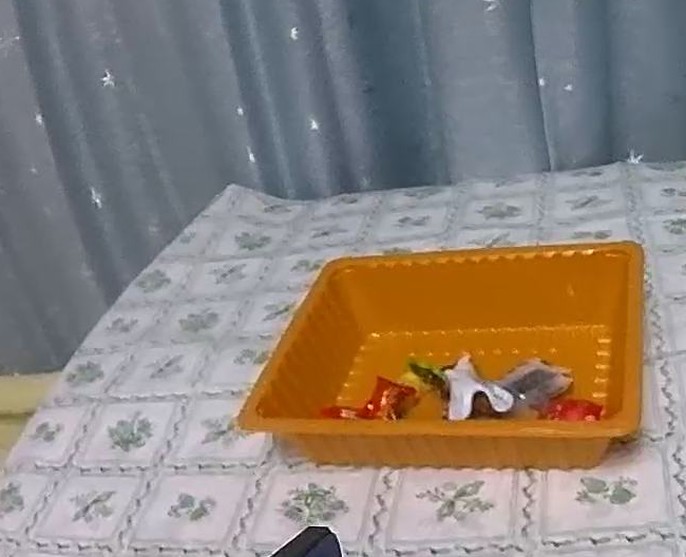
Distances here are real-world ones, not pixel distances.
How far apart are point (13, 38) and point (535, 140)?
745mm

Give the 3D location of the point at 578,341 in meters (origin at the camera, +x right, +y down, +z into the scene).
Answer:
(0.189, 0.050, 0.614)

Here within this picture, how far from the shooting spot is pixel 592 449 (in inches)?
18.86

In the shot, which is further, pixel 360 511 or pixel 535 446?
pixel 360 511

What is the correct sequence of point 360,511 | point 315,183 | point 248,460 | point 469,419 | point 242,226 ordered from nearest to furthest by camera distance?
point 469,419 → point 360,511 → point 248,460 → point 242,226 → point 315,183

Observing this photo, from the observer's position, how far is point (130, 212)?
1161 millimetres

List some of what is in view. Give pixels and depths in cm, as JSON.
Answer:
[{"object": "wrapped snacks", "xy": [475, 390], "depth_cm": 52.1}, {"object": "ribbed orange plastic tray", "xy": [332, 378], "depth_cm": 64.2}]

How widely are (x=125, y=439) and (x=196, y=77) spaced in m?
0.542

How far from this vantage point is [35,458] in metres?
0.683

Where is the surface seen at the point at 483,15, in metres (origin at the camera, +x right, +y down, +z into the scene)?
(0.152, -0.309, 0.877)

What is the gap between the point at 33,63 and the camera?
3.474 feet

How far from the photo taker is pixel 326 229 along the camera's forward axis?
94.1 cm

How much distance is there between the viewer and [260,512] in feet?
1.807

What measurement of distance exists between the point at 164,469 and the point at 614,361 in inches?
14.40

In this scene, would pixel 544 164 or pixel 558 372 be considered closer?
pixel 558 372

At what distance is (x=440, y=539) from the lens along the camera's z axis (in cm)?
48.1

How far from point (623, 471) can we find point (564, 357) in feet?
0.441

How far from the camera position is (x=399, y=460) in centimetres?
53.9
